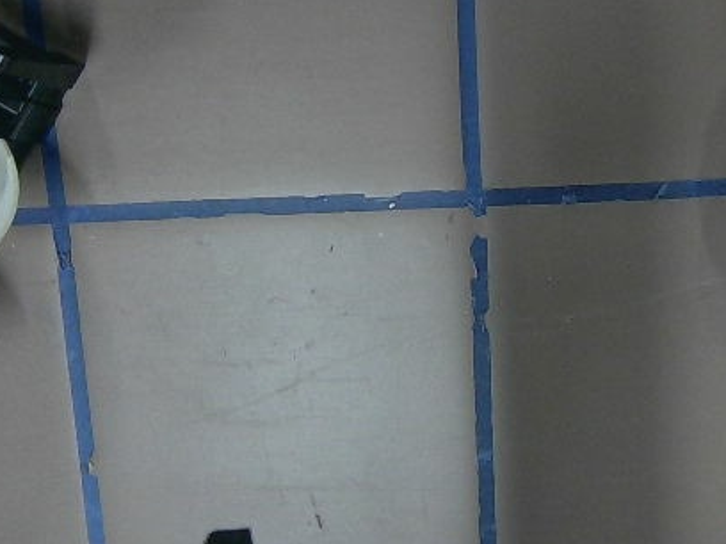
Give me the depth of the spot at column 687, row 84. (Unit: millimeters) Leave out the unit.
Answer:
441
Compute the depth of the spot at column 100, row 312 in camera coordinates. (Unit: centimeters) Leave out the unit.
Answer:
50
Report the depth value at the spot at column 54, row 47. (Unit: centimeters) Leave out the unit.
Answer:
47
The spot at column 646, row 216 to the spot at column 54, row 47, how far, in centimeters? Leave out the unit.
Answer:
35
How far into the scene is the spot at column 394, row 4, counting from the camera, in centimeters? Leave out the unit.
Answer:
45
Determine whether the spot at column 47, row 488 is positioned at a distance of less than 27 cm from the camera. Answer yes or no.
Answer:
No
